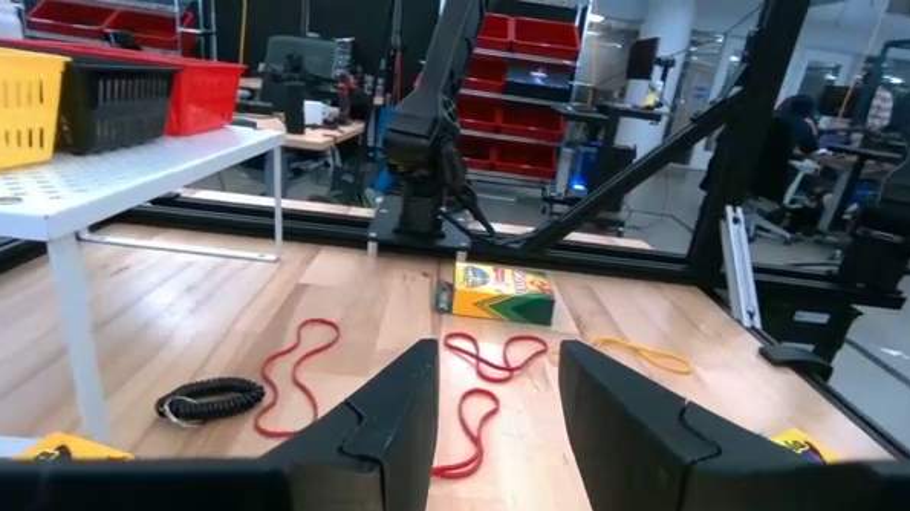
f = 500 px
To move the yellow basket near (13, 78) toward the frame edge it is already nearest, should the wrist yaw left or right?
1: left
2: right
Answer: 2
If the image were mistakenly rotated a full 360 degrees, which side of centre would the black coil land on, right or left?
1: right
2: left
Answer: 2
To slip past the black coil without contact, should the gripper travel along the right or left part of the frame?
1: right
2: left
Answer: 1
